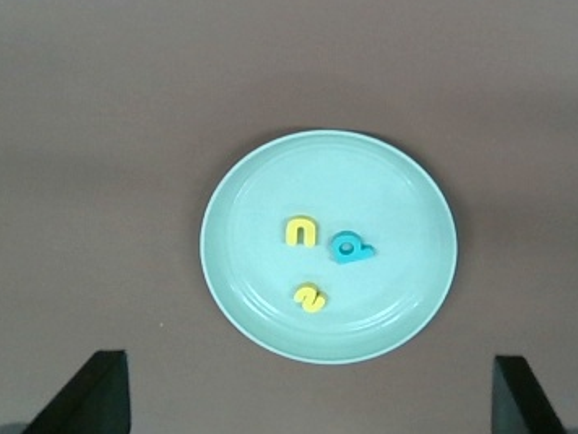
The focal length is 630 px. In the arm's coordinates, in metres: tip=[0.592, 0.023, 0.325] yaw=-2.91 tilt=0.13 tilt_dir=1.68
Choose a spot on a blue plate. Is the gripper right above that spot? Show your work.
Blue plate: at (362, 190)
Going straight down, the gripper lands at: (346, 114)
Error right in the picture ≈ 0.012 m
Error up in the picture ≈ -0.060 m
Picture right, in the arm's axes = (cos(yaw), sin(yaw)) = (cos(-2.91), sin(-2.91)) = (-0.973, -0.230)
Picture up, in the arm's axes = (-sin(yaw), cos(yaw)) = (0.230, -0.973)
Move = error right × picture right + error up × picture up = 0.012 × (-0.973, -0.230) + (-0.060) × (0.230, -0.973) = (-0.025, 0.056) m
Goal = tip + move = (0.592, 0.023) + (-0.025, 0.056) = (0.567, 0.079) m
Distance to move = √((-0.025)² + 0.056²) = 0.061 m
Lined up (within 0.02 m)? 0.061 ≥ 0.02, so no
